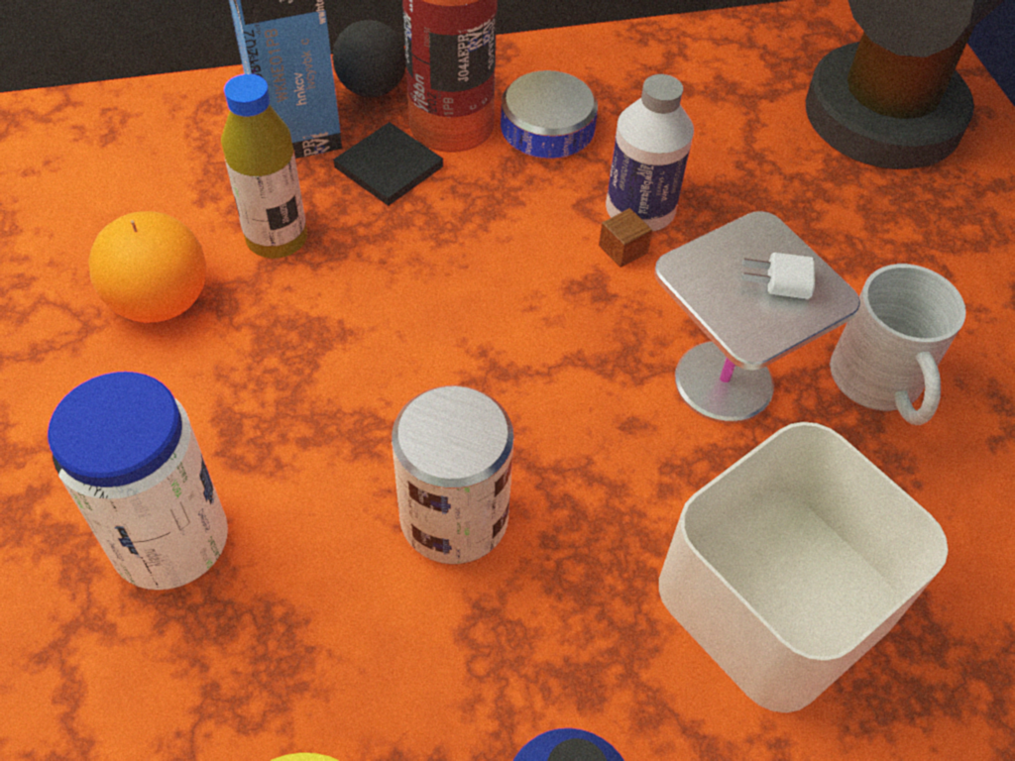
**What is the depth value of pixel column 85, row 67? Reply in plain English.**
It's 110.7 centimeters away.

**What is the depth value of pixel column 83, row 350? Reply in plain English.**
It's 81.1 centimeters away.

**What is the depth value of the ball located at column 369, row 58? Reply in plain English.**
It's 93.6 centimeters away.

**What is the depth value of the tile located at column 389, row 163? Reply in plain English.**
It's 92.4 centimeters away.

**What is the depth value of the mug located at column 891, row 356? Reply in plain English.**
It's 75.4 centimeters away.

**What is the depth value of the bottle located at column 651, row 154? Reply in plain English.**
It's 83.1 centimeters away.

**Tell me the distance from the viewpoint to pixel column 515, row 142. Reply in plain English.**
Pixel column 515, row 142 sits about 94.2 centimeters away.

